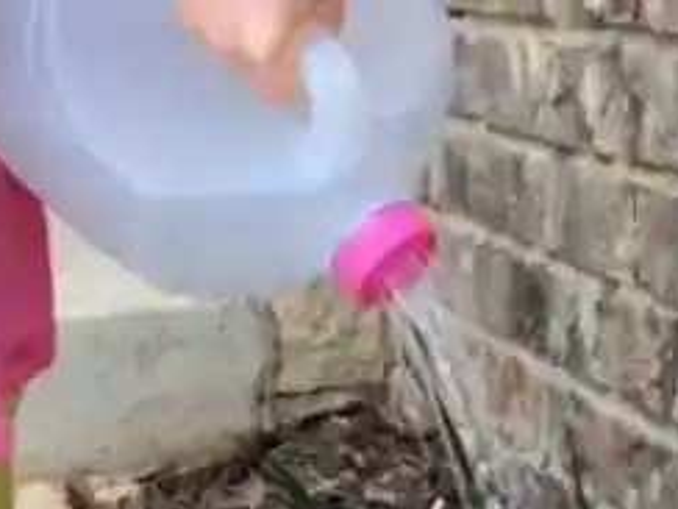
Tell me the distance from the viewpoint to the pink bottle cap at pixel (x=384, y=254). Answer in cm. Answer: Around 147 centimetres
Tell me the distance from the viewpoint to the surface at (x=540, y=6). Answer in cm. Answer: Around 213 centimetres
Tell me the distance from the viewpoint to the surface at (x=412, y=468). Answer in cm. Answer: Around 242 centimetres
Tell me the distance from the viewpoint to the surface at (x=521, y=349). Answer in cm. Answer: Around 221 centimetres
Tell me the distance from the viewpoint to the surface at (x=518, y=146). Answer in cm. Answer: Around 220 centimetres
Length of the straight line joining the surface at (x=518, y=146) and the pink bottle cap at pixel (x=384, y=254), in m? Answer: Around 0.74 metres
